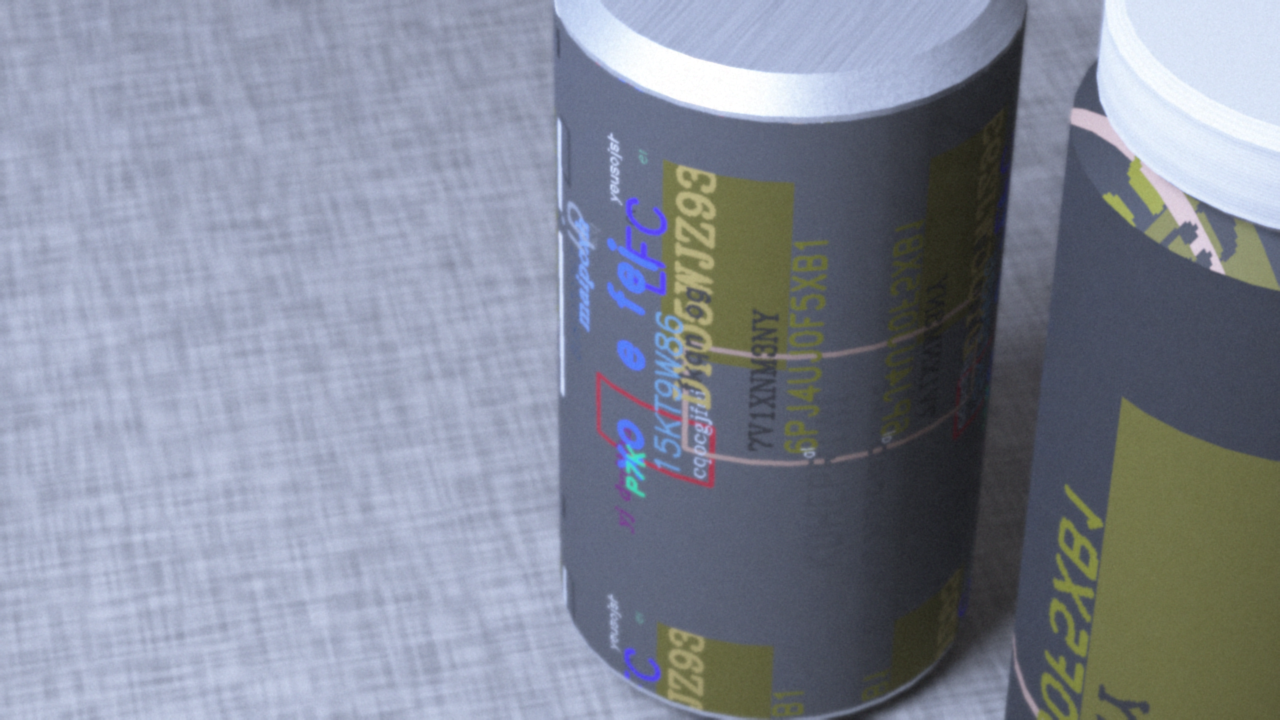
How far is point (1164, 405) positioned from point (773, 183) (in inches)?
2.39

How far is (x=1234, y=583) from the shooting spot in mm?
423

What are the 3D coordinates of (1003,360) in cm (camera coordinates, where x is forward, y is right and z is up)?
(57.4, 6.4, 0.0)

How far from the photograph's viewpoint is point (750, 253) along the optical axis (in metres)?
0.442

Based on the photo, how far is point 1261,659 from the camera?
1.412 feet

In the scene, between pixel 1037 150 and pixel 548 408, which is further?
pixel 1037 150

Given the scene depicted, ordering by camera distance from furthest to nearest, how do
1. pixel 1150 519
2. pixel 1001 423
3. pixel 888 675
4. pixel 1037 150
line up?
pixel 1037 150
pixel 1001 423
pixel 888 675
pixel 1150 519

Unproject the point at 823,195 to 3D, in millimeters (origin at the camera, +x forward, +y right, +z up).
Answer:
(435, 25, 22)

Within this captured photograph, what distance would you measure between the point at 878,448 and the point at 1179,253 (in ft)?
0.265

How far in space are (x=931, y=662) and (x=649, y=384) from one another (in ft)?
0.249

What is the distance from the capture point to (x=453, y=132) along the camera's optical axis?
62.6cm

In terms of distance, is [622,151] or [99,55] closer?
[622,151]

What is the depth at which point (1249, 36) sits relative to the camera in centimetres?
39.9

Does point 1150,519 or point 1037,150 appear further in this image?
point 1037,150

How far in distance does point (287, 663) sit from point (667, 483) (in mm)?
78

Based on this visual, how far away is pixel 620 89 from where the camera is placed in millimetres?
436

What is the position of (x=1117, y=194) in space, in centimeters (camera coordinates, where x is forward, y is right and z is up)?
(40.6, 6.0, 2.1)

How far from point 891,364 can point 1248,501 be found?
6.4 centimetres

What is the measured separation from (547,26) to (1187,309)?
274 millimetres

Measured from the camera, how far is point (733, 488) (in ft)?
1.541

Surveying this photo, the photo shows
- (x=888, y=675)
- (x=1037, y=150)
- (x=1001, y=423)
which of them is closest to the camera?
(x=888, y=675)

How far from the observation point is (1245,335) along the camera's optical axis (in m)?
0.399

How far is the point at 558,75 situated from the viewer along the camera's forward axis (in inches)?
17.87
